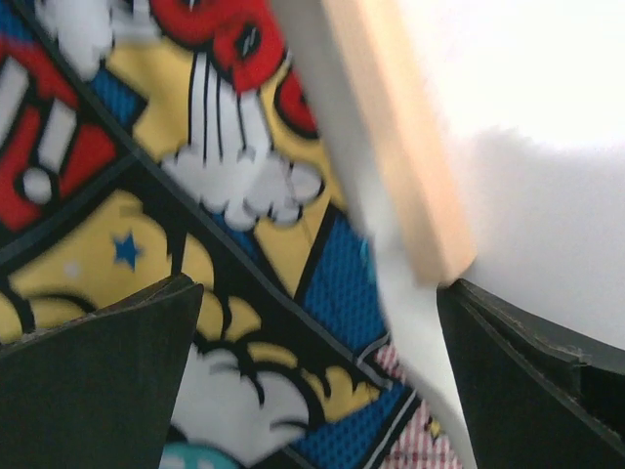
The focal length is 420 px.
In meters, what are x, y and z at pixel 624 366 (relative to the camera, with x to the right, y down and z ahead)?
(0.051, 0.022, 0.066)

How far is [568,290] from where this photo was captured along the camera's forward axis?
12.3 centimetres

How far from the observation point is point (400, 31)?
128 millimetres

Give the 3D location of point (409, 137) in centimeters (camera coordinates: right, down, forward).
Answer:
(2.9, -2.9, 12.4)

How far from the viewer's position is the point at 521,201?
125 millimetres

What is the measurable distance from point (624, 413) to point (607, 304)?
7.3 cm

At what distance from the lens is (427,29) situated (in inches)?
5.04

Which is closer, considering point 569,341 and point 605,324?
point 569,341

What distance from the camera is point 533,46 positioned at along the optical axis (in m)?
0.113

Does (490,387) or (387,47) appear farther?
(387,47)

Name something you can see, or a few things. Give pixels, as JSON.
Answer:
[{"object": "comic print shorts", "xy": [110, 147]}]

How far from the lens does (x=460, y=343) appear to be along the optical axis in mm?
127

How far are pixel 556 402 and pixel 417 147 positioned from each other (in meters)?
0.077

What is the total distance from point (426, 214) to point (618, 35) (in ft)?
0.216

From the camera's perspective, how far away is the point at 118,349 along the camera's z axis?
93mm

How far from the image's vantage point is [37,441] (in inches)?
2.67

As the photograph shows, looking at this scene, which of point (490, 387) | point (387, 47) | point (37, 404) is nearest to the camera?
point (37, 404)

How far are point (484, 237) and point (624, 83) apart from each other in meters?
0.055
